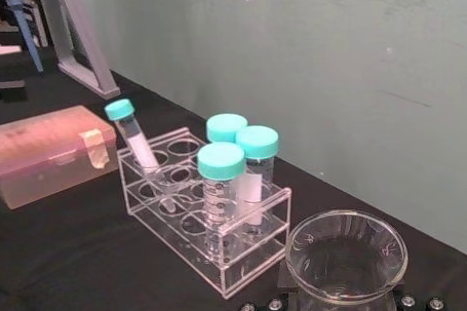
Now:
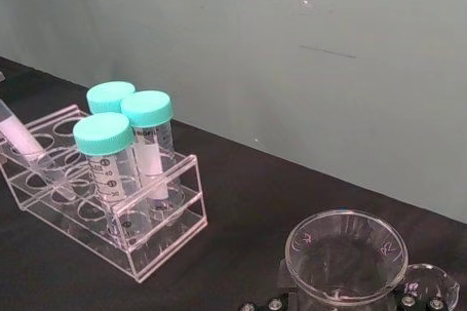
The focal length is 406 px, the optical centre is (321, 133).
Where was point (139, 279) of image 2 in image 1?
[225, 295]
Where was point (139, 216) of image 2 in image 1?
[232, 237]
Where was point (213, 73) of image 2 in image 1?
[291, 105]
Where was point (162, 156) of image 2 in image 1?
[262, 186]
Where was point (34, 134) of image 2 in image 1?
[152, 150]
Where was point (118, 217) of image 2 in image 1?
[222, 236]
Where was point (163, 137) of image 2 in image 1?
[267, 169]
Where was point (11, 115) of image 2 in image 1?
[140, 132]
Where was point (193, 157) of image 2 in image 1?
[288, 190]
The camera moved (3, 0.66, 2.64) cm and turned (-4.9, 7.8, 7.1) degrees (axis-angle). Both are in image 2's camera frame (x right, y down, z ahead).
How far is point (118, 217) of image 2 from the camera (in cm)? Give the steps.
Match in image 1: (222, 236)
Lens distortion: small
Without the rotation = (222, 236) rotated by (4.9, -7.8, -7.1) degrees = (176, 218)
Disparity in x = 176 - 118 = 58 px
Pixels from centre = 176 - 321 = -145 px
Depth = (focal length × move right - pixels from centre × move ahead) / disparity = (406 × 3 - (-145) × 2.64) / 58 = (1218 - (-382.8)) / 58 = 1600.8 / 58 = 27.6 cm
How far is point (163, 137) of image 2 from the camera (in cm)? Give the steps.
Match in image 1: (267, 169)
Lens distortion: small
Without the rotation = (267, 169) rotated by (4.9, -7.8, -7.1) degrees = (213, 145)
Disparity in x = 213 - 163 = 50 px
Pixels from centre = 213 - 321 = -108 px
Depth = (focal length × move right - pixels from centre × move ahead) / disparity = (406 × 3 - (-108) × 2.64) / 50 = (1218 - (-285.12)) / 50 = 1503.12 / 50 = 30.1 cm
